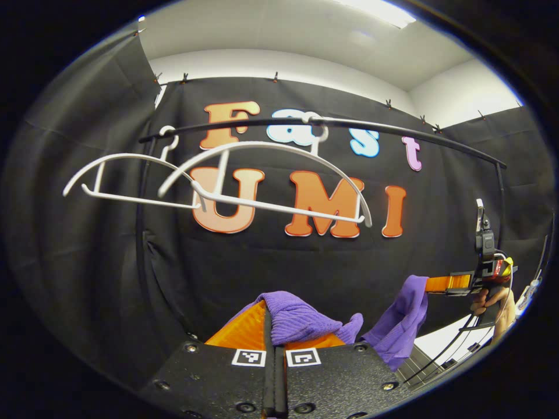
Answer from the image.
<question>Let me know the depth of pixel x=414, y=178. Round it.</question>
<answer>32 inches</answer>
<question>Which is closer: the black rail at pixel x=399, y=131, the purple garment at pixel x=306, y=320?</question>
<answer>the purple garment</answer>
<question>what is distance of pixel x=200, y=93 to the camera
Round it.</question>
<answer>30 inches</answer>
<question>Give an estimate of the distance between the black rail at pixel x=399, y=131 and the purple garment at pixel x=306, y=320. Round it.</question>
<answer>14 inches</answer>
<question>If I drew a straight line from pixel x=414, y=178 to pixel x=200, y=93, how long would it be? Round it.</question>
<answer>51 inches</answer>
